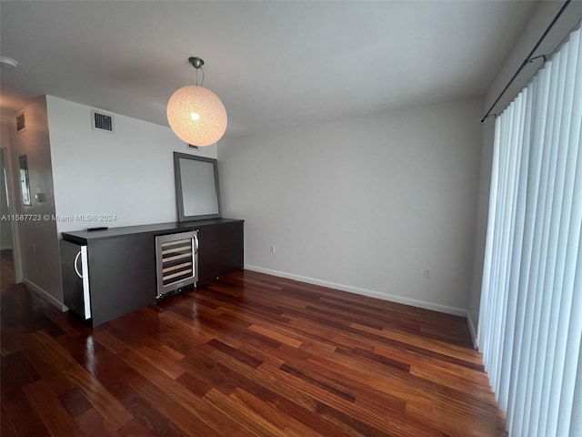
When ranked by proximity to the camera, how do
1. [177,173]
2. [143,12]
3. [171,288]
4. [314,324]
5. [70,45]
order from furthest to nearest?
[177,173]
[171,288]
[314,324]
[70,45]
[143,12]

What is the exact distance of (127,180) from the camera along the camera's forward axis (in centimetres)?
307

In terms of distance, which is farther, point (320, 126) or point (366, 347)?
point (320, 126)

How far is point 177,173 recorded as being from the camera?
3.62 metres

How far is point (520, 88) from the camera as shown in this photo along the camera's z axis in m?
1.39

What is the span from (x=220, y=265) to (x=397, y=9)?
355 cm

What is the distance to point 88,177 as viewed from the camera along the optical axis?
269 cm

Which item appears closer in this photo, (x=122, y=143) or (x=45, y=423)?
(x=45, y=423)

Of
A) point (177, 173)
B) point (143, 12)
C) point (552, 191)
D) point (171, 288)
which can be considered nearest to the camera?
point (552, 191)

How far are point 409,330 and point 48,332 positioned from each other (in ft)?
11.6

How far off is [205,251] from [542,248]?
3.41 m

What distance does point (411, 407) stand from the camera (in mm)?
1447

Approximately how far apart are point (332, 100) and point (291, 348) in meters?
2.53

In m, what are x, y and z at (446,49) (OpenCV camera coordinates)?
(1.10, -1.19, 1.60)

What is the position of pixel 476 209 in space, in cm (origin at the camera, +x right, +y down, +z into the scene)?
(199, -9, 243)

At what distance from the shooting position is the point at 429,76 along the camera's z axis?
1979 millimetres

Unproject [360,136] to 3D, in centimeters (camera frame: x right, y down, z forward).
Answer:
(92, -109, 298)

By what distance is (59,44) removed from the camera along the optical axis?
1566mm

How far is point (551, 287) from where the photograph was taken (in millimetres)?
973

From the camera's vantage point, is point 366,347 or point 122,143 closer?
point 366,347

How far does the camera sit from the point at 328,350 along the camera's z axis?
1982 mm

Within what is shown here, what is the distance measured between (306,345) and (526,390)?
142cm

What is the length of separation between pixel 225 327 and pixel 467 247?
8.98 ft
